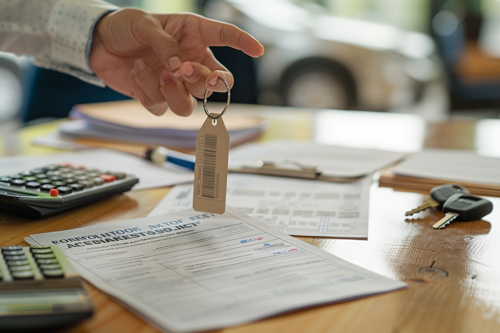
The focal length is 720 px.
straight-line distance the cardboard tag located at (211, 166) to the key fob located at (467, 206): 10.2 inches
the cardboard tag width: 1.2 inches
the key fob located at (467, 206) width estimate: 1.1 inches
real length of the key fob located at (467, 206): 1.9 inches
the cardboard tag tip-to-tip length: 3.7 inches
